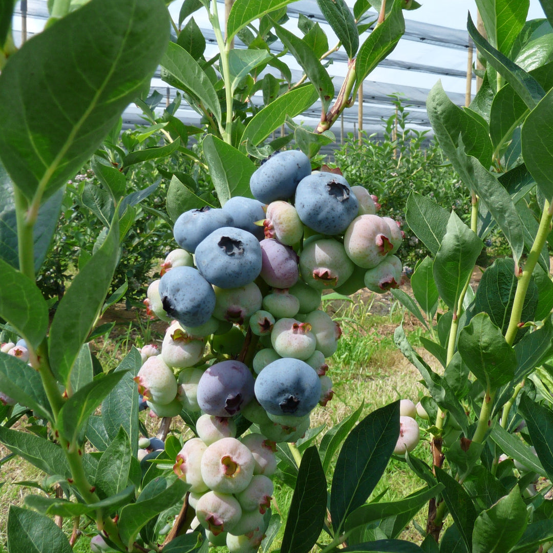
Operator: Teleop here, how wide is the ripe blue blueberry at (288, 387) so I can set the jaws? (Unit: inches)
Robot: about 0.7 inches
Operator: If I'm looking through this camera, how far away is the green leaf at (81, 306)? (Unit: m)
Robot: about 0.181 metres
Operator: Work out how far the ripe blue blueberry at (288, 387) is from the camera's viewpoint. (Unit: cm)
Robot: about 21.1 centimetres
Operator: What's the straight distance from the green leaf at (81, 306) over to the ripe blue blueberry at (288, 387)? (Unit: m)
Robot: about 0.061 metres
